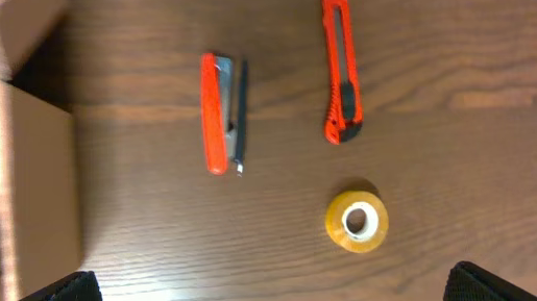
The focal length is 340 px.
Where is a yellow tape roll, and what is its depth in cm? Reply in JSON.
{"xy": [360, 242], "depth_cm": 30.6}
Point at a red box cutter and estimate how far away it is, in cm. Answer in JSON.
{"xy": [341, 127], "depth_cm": 31.5}
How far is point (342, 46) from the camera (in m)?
0.322
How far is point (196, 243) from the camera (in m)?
0.302
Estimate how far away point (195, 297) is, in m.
0.301
